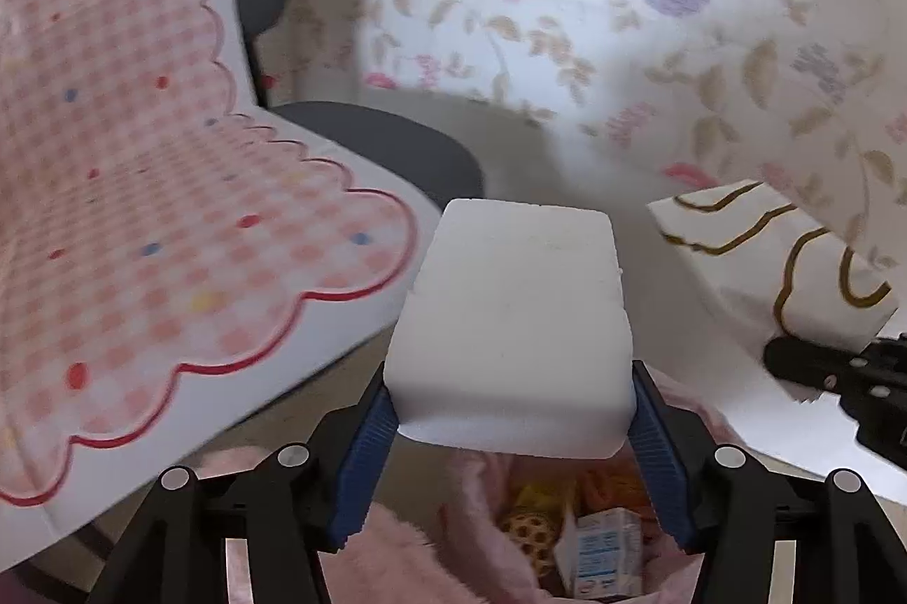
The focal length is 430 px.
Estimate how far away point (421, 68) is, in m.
0.598
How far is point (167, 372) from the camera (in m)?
0.150
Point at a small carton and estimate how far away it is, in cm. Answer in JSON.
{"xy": [604, 553], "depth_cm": 37.6}
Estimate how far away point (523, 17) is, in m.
0.485
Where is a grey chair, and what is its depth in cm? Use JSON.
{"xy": [380, 144], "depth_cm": 32.9}
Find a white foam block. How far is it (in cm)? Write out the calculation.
Position in the image: (516, 319)
Endpoints: (399, 316), (631, 339)
Size in pixels = √((631 - 399)² + (339 - 316)²) = 233 px
True size ≈ 6.5 cm
Depth = focal length · true size / size in pixels = 430 · 6.5 / 233 = 12.0 cm
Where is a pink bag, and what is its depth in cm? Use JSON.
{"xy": [506, 577], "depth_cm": 25.7}
